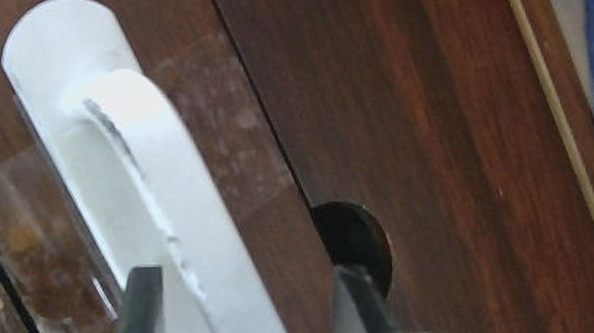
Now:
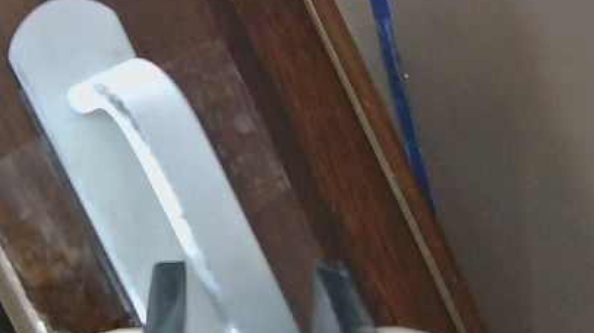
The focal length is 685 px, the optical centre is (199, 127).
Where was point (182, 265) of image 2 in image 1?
moved
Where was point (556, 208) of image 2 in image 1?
out of view
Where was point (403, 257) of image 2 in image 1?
[580, 253]
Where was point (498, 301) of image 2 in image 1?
out of view
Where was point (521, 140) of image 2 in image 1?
out of view
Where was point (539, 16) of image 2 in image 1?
out of view
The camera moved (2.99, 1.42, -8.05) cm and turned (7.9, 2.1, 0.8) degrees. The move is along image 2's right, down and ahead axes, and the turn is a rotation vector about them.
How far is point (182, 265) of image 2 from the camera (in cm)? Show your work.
In image 1: it moved, so can't triangulate
Depth by eye ≈ 14.9 cm
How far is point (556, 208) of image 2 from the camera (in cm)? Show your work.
In image 1: out of view, so can't triangulate
Depth by eye ≈ 26.5 cm
